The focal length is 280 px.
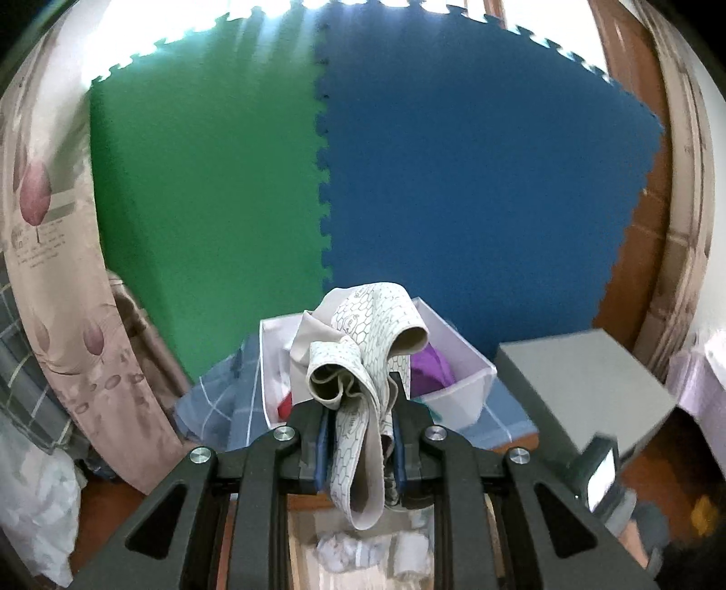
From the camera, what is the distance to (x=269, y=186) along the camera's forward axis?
0.509 m

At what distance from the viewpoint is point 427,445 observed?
0.251 feet

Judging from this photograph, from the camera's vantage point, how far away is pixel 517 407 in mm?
408

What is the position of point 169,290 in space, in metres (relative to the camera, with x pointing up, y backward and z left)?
(0.045, -0.589, 0.488)

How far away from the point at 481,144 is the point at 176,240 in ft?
2.334

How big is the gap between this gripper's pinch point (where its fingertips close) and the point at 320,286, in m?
0.523

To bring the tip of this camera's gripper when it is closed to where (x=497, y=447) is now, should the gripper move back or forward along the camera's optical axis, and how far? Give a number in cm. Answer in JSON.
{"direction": "forward", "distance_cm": 20.9}

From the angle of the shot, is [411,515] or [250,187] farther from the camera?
[250,187]

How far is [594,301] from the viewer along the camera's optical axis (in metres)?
0.747

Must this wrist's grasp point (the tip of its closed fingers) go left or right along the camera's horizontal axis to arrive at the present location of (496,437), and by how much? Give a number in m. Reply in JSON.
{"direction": "right", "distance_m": 0.204}

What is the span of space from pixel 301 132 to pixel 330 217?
0.189 meters

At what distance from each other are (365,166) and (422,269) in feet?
0.881

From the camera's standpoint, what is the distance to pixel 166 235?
52.6 centimetres

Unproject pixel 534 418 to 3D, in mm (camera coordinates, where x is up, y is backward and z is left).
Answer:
(-232, -475, -367)

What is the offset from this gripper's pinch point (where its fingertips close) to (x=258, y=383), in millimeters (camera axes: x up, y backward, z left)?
(-97, -323, 180)

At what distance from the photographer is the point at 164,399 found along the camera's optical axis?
1.939ft

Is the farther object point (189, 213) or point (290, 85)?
point (189, 213)

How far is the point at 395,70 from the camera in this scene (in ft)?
1.205

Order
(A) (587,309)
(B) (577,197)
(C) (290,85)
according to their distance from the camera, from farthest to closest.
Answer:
(A) (587,309)
(B) (577,197)
(C) (290,85)

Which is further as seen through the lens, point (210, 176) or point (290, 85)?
point (210, 176)

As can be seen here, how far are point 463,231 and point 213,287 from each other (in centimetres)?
60.2

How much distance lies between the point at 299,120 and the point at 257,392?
0.502 meters

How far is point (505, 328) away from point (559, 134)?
573 mm

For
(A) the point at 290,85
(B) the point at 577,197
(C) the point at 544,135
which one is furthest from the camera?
(B) the point at 577,197

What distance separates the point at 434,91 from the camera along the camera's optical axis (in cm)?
40.0

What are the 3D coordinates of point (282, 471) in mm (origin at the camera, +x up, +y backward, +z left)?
(-47, -68, 23)

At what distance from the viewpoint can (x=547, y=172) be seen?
51.1 cm
